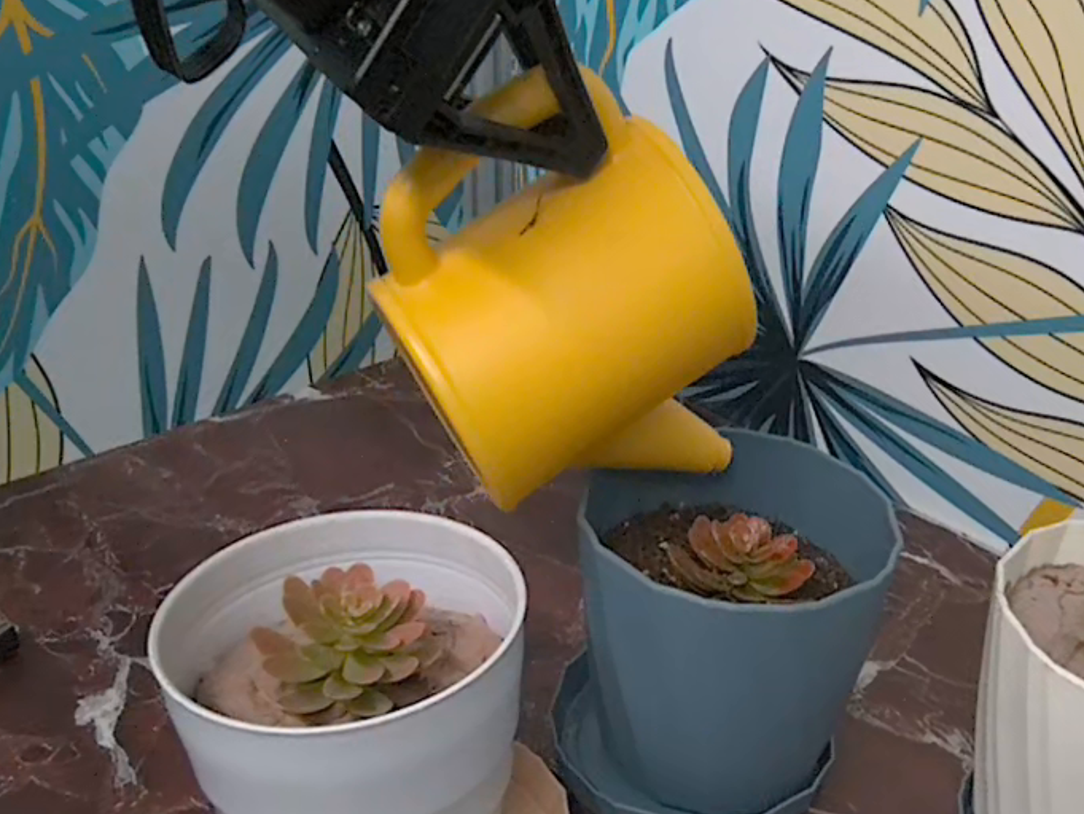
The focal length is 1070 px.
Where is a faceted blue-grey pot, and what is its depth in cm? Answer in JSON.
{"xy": [733, 685], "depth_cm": 41.6}
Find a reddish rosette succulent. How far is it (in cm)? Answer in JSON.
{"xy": [733, 556], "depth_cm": 45.4}
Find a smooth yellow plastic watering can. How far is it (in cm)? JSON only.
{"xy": [567, 317], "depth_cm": 35.2}
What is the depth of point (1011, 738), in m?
0.41
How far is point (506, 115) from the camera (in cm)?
33.6
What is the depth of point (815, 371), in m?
0.77
